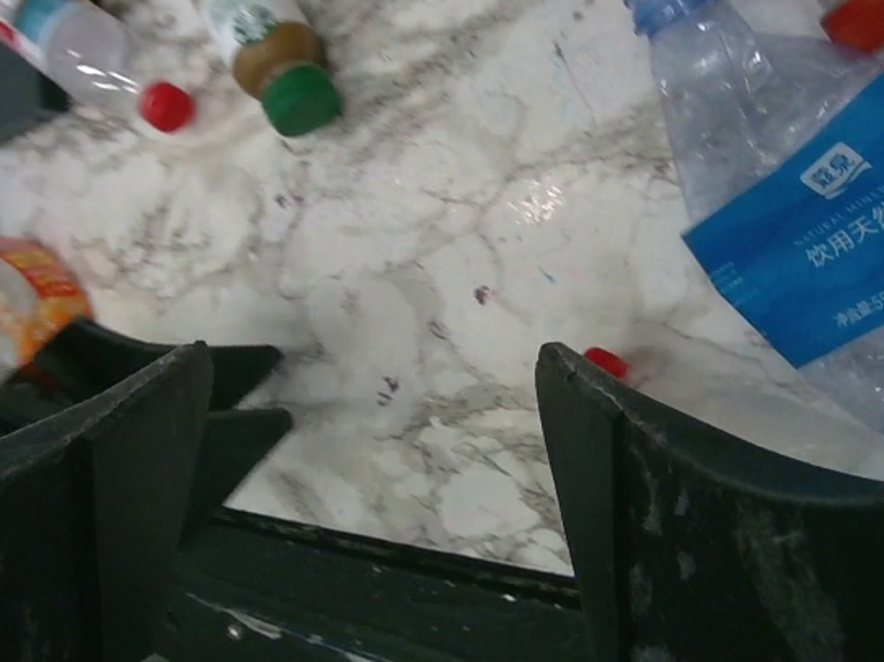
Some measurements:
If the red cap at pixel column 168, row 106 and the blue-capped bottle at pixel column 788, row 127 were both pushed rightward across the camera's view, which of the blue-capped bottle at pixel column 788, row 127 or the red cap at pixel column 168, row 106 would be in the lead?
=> the blue-capped bottle
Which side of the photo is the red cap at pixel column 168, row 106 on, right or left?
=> left
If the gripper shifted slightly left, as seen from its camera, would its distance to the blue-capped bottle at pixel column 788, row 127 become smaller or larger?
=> larger
